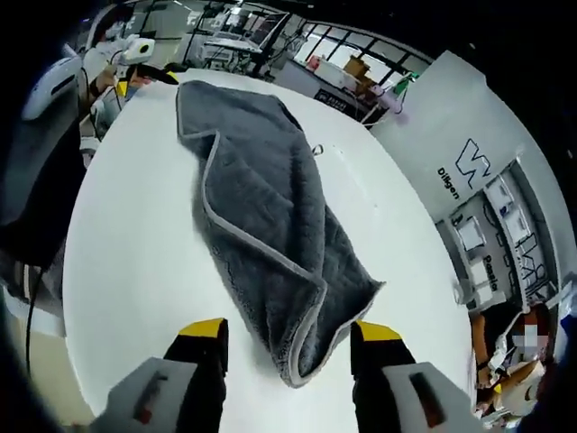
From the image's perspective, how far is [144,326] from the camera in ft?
0.415

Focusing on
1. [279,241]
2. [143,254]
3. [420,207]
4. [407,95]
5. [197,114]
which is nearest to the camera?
[143,254]

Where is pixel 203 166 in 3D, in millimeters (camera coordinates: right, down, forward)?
(-135, -100, 259)

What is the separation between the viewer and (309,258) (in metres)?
0.222

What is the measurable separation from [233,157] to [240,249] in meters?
0.133

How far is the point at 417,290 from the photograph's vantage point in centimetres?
38.2

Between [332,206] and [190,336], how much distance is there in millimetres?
329

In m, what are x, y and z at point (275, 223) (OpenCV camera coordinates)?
(-0.020, -0.011, 0.255)

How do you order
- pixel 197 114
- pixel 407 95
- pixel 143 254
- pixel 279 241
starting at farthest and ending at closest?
1. pixel 407 95
2. pixel 197 114
3. pixel 279 241
4. pixel 143 254

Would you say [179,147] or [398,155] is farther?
[398,155]

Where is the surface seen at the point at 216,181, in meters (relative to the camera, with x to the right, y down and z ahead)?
(-0.094, -0.063, 0.223)

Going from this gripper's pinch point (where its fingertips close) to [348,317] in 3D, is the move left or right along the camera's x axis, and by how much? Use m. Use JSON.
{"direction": "right", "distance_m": 0.067}

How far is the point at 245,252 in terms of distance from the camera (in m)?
0.201

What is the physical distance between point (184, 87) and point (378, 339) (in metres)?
0.610

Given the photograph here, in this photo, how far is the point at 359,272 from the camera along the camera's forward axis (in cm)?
28.0

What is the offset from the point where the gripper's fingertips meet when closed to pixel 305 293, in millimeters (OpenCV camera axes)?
(2, 2, 41)

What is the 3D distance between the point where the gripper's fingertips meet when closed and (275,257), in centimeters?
7.9

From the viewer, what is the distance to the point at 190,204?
22.0 cm

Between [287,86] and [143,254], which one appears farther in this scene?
[287,86]

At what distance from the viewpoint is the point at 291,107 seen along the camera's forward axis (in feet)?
1.866

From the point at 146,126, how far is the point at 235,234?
0.296m

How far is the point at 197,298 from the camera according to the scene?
6.75 inches

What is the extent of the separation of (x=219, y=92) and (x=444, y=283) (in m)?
0.937

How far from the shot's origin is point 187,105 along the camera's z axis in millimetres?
304

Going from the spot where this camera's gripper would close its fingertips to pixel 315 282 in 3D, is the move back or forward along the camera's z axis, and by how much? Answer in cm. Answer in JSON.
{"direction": "forward", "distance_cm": 4.3}

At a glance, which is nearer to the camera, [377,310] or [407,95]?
[377,310]

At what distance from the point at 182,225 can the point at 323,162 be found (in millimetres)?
353
